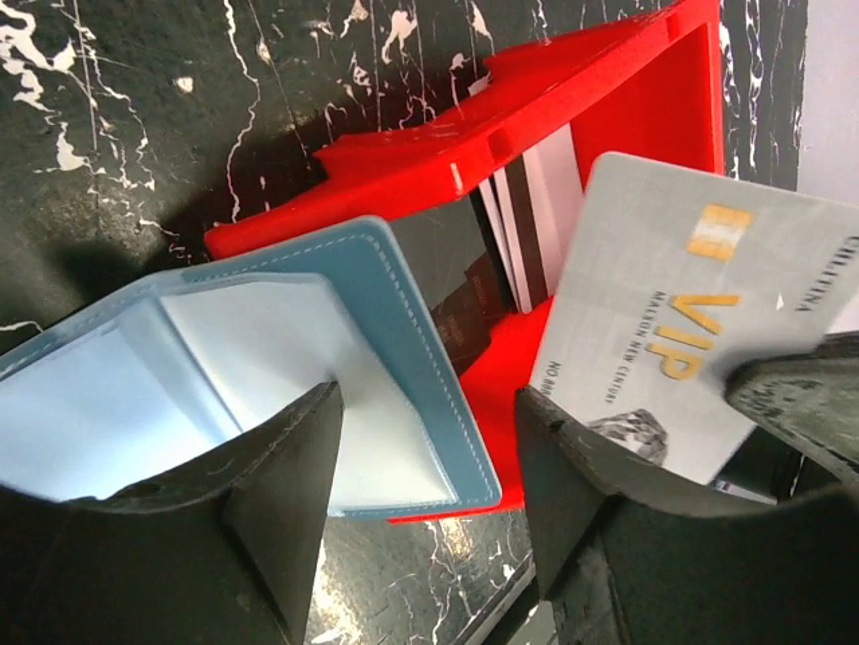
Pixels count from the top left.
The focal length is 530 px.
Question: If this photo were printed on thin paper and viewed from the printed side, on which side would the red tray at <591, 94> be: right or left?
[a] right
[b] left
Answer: a

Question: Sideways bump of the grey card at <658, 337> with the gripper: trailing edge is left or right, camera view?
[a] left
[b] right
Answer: a

